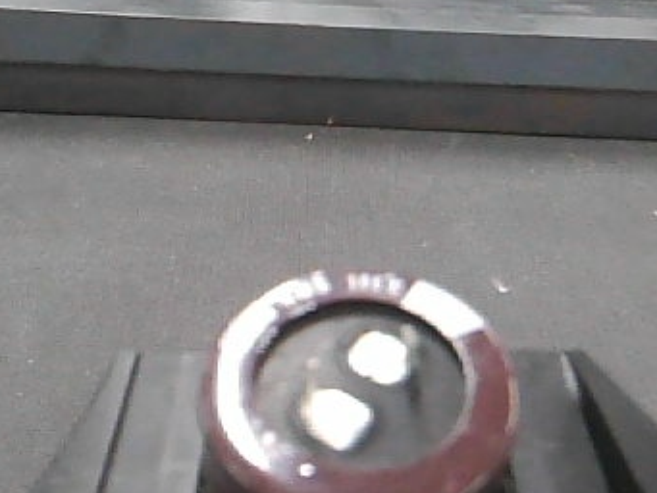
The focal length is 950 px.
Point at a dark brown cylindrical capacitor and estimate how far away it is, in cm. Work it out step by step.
Position in the image: (359, 389)
Endpoints: (209, 463), (505, 463)
Size in the image = 505 − 209 = 296 px
Real size ≈ 2.7 cm
Depth = focal length × real size ÷ size in the image = 950 × 2.7 ÷ 296 = 8.7 cm
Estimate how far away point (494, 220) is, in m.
0.60
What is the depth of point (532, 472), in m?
0.09
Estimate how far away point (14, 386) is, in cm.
45.4
